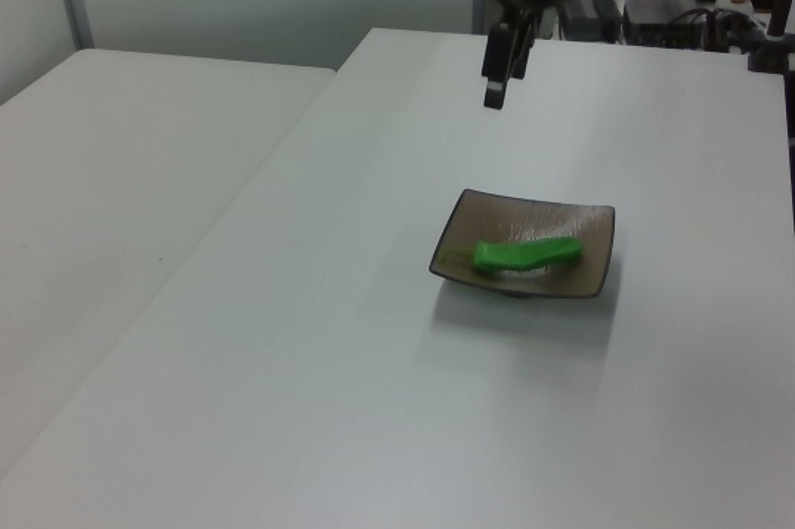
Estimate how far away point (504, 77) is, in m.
0.985
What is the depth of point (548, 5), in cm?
97.6
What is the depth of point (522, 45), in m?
0.997
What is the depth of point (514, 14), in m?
0.976
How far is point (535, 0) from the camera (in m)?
0.966
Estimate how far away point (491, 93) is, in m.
1.018
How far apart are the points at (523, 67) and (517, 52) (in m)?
0.097
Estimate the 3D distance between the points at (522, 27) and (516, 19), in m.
0.020
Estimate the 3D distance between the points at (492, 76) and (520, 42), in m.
0.053
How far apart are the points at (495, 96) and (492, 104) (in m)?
0.010
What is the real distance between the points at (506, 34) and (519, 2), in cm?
4.1
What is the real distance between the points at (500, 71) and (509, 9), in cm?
6.6
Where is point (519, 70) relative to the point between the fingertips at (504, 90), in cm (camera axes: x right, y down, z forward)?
2.3, -3.0, 2.4
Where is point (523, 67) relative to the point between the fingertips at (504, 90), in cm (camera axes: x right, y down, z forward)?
2.7, -3.3, 2.0
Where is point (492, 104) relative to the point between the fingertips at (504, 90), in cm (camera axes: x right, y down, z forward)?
-2.3, 2.4, -4.5
